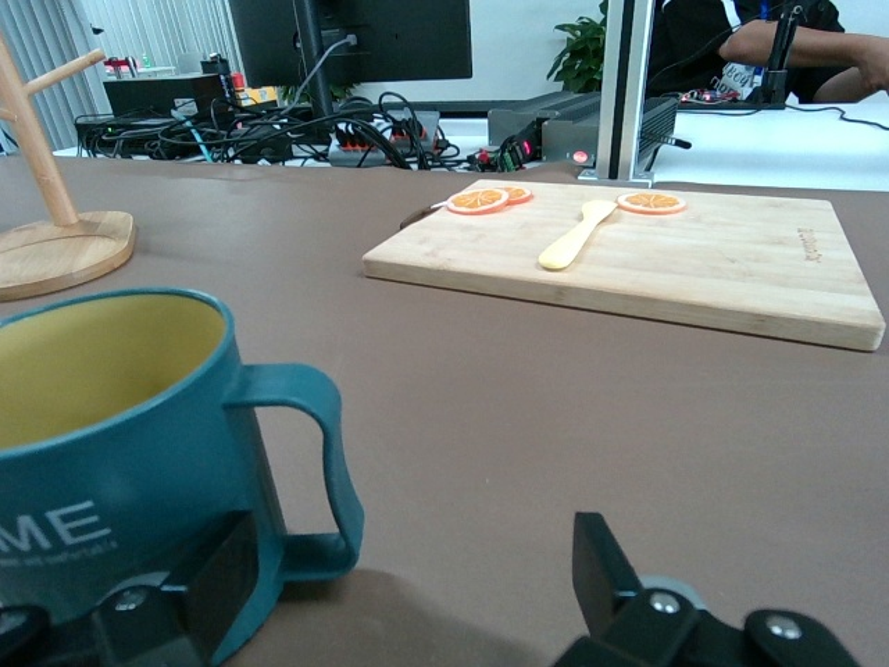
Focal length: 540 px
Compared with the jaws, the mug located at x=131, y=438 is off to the left.
